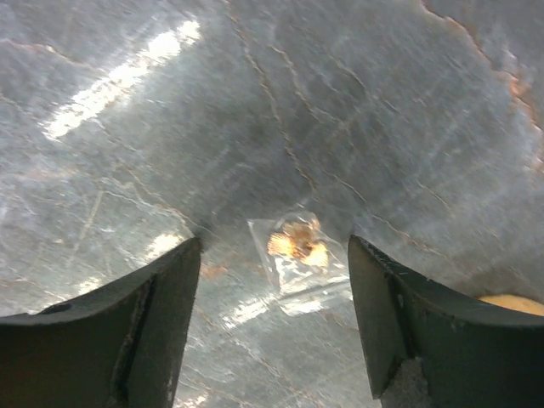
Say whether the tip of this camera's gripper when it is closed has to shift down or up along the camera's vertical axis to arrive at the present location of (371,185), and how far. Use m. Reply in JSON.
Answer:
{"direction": "up", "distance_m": 0.027}

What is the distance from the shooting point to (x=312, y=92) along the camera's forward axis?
0.400 feet

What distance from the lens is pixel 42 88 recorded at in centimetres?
11.7

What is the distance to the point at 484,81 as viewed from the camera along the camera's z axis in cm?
12.2

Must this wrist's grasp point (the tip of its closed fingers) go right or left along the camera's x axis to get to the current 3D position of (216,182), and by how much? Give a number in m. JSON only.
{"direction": "left", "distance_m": 0.022}

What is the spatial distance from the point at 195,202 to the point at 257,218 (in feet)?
0.088

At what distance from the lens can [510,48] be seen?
0.387 ft

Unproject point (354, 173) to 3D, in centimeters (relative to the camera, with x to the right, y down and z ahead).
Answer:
(3.2, -1.3, 13.7)

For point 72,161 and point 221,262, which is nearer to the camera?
point 72,161

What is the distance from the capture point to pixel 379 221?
14.7cm

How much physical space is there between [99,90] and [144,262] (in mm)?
75

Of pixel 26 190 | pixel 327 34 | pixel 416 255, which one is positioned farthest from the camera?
pixel 416 255

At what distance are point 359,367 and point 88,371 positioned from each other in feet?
0.529

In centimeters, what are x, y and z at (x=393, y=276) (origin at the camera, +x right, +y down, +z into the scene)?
(3.5, 2.2, 10.0)

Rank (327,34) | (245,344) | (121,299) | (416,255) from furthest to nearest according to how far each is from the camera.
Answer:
(245,344)
(416,255)
(327,34)
(121,299)

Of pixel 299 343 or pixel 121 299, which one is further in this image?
pixel 299 343

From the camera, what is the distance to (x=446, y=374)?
0.067m

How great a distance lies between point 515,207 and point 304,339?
120 mm

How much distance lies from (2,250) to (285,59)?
0.146 meters

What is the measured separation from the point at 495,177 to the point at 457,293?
7.6 cm

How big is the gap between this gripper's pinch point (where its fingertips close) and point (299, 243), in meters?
0.013

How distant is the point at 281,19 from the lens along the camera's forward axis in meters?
0.111

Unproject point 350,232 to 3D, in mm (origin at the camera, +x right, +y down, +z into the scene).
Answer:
(33, 12, 149)

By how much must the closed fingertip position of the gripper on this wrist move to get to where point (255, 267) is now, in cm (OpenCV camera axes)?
(-0.8, 1.0, 0.6)

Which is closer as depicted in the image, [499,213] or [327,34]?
[327,34]

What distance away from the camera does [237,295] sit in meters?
0.162

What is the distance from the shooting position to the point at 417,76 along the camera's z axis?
12.1cm
